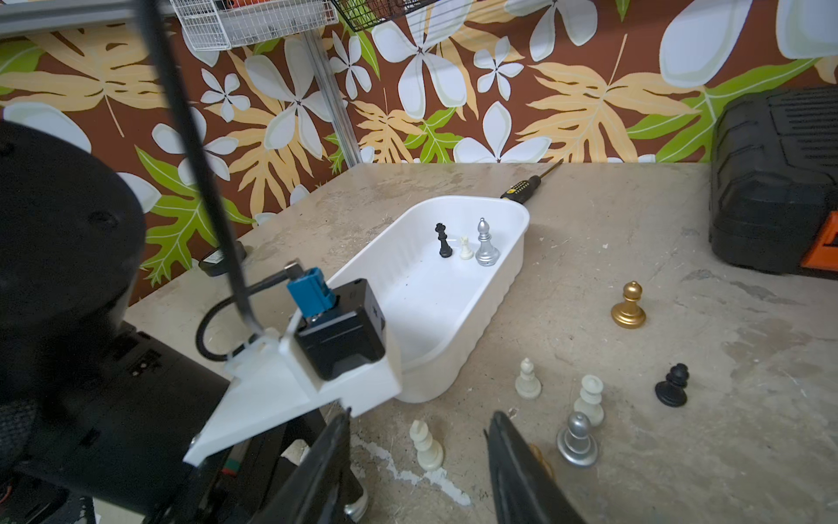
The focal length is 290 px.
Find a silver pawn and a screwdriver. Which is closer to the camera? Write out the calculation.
Silver pawn: at (574, 441), depth: about 19.3 cm
Screwdriver: at (525, 190), depth: about 45.3 cm
Compare the depths: 19.3 < 45.3
Closer: silver pawn
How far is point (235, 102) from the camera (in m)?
0.66
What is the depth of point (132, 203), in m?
0.09
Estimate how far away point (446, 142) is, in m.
0.71
